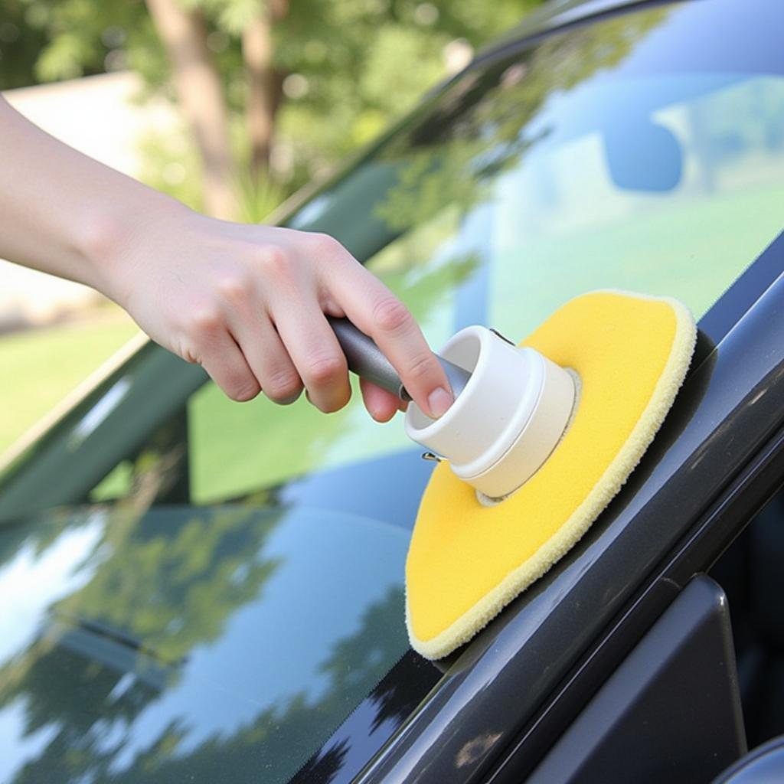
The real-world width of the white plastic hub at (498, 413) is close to 7 cm.
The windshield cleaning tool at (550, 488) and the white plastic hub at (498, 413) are 4 cm apart.
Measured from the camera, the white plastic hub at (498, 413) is 77 cm away.
